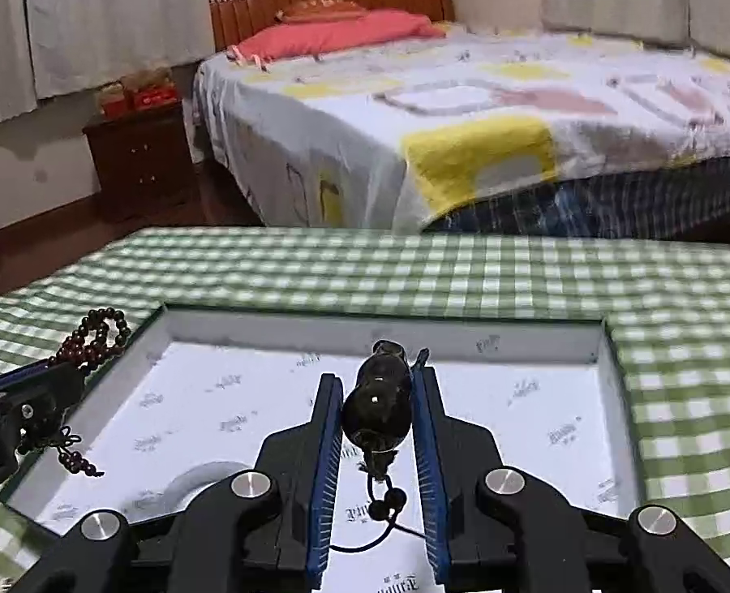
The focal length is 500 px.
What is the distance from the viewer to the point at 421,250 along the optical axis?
51.8 cm

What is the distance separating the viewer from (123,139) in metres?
1.929

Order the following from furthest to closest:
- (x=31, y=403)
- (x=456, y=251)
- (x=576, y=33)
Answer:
(x=576, y=33) > (x=456, y=251) > (x=31, y=403)

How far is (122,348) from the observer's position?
8.27 inches

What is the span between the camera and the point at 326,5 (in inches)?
79.47

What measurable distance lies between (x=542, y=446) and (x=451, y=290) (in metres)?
0.203

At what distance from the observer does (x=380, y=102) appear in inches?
29.78

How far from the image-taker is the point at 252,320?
364mm

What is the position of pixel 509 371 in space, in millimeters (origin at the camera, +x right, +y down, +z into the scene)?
(95, 50, 316)

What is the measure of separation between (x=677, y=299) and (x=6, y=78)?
8.549ft

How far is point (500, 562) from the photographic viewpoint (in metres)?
0.062

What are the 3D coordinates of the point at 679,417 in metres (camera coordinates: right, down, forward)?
(0.192, 0.078, 0.256)

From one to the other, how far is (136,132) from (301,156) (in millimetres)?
1484

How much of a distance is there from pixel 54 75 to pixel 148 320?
221.3 centimetres

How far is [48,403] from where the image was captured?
16.9 cm

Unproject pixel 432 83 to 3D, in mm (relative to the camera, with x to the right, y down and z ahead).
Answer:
(126, -398, 870)

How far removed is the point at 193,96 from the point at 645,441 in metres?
2.488

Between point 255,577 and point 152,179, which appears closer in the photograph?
point 255,577

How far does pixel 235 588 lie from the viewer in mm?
55

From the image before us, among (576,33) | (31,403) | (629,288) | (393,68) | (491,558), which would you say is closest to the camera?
(491,558)

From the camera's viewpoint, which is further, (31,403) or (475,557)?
(31,403)

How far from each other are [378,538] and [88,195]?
2.591 metres

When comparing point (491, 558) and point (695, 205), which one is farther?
point (695, 205)
